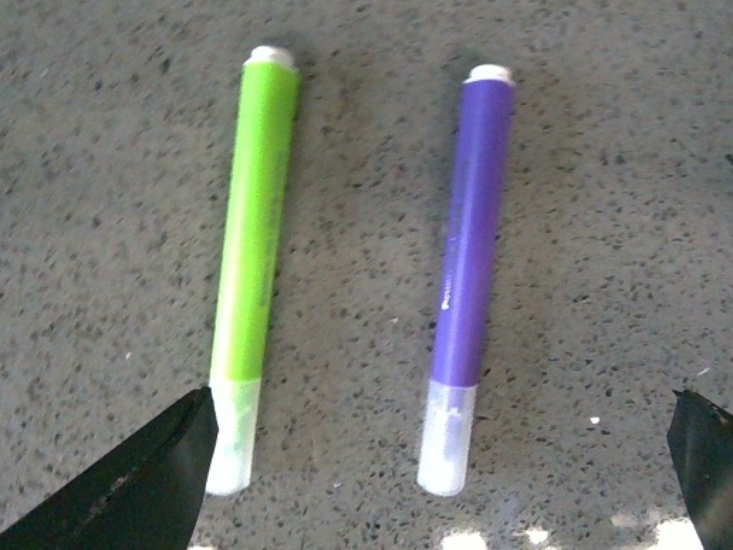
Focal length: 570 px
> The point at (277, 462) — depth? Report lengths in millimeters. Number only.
180
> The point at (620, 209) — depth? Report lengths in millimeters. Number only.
183
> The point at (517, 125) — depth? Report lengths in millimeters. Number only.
181
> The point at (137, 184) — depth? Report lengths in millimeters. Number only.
175
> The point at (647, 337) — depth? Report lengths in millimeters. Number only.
184
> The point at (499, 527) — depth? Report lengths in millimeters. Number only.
184
